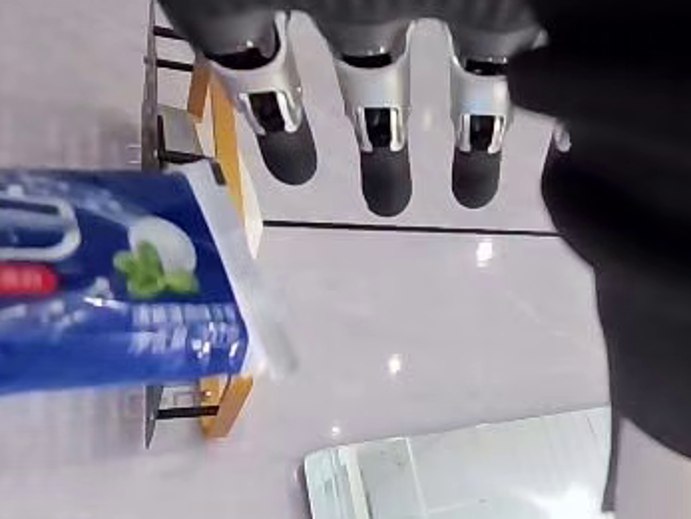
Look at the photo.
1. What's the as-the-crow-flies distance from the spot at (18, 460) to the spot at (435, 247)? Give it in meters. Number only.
0.34
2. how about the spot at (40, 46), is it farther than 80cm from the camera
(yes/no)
no
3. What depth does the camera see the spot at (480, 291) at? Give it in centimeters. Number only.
54
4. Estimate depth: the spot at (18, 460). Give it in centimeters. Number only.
38
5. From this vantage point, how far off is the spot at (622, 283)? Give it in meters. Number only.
0.08
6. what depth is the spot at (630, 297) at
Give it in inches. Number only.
3
